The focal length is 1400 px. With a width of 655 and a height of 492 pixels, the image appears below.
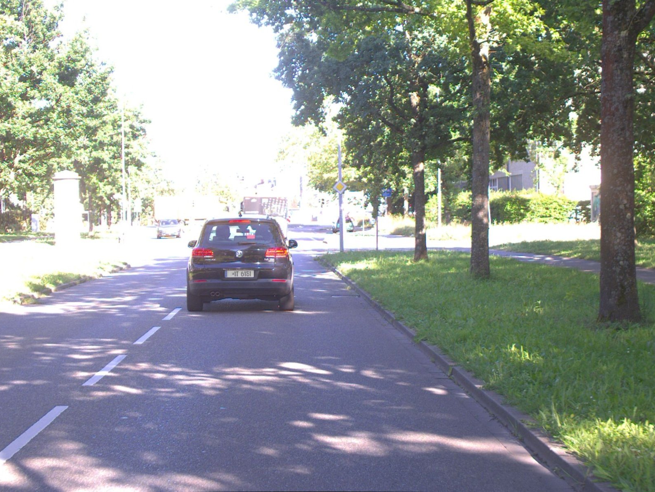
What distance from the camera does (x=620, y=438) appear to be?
875cm

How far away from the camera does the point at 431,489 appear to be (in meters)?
8.09

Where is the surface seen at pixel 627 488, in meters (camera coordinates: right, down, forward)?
(1.60, 1.28, 7.53)

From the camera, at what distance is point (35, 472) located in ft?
27.9

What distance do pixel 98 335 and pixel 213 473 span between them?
10.6 meters

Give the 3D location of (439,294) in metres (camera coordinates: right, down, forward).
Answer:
(1.93, 0.83, 24.41)

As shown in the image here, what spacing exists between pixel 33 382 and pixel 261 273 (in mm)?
9779

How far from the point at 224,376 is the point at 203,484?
18.5 ft

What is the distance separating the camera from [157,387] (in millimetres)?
12818

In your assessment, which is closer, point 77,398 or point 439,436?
point 439,436

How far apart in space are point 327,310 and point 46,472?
15483mm

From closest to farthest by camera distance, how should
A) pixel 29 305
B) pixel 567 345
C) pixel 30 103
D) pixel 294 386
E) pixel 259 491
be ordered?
1. pixel 259 491
2. pixel 294 386
3. pixel 567 345
4. pixel 29 305
5. pixel 30 103

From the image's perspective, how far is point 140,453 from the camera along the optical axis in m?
9.20

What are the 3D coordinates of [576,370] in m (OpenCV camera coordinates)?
(2.19, 1.08, 12.37)

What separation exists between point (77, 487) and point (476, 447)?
2.88 m

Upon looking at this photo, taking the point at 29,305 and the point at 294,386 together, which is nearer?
the point at 294,386

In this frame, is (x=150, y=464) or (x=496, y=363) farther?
(x=496, y=363)

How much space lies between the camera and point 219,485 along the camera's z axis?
8.12 metres

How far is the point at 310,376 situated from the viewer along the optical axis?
13.9 metres

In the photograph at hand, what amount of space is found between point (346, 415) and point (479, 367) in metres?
2.70

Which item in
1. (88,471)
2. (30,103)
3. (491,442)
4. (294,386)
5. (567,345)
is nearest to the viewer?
(88,471)

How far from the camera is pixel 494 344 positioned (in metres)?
15.0

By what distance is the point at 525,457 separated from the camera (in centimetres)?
922
